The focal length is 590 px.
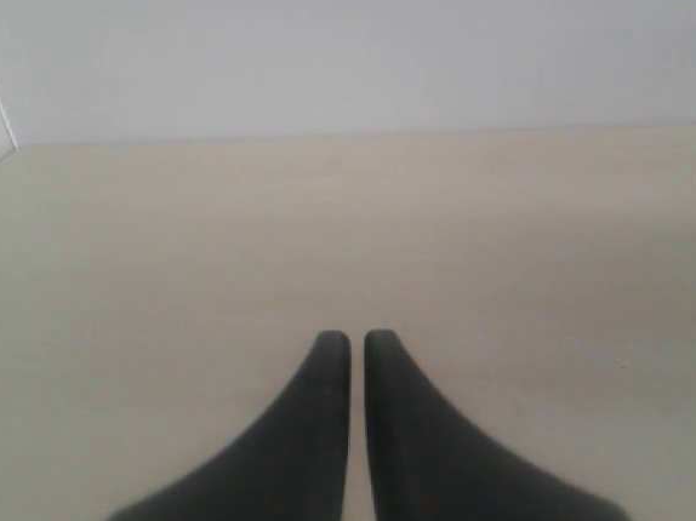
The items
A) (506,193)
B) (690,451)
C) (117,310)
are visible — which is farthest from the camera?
(506,193)

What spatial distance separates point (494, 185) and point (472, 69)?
151 millimetres

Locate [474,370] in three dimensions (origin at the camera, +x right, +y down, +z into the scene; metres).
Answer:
(0.079, 0.068, 0.373)

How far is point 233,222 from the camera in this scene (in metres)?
0.55

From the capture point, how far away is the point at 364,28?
614mm

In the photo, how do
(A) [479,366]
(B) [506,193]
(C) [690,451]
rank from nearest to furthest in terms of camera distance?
(C) [690,451] → (A) [479,366] → (B) [506,193]

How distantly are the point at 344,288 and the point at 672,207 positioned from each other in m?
0.29

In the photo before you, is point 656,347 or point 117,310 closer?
point 656,347

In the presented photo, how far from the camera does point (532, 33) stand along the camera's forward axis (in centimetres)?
60.7

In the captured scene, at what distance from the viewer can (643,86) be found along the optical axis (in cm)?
63.3

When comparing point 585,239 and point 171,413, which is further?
point 585,239

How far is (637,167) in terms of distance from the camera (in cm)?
57.6

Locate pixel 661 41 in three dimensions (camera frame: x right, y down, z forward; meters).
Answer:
(0.321, -0.224, 0.602)

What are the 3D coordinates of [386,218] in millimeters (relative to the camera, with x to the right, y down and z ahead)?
(34, -37, 531)

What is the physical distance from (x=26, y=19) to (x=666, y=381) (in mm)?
672

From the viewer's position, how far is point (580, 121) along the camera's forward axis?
66.4 centimetres

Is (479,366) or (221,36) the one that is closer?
(479,366)

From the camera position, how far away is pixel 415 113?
0.67 m

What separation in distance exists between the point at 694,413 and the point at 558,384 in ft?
0.23

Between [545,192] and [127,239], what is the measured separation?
1.248 feet

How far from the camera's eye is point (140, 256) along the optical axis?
509 millimetres

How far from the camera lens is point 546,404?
34.7cm

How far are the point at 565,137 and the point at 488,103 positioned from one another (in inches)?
3.62
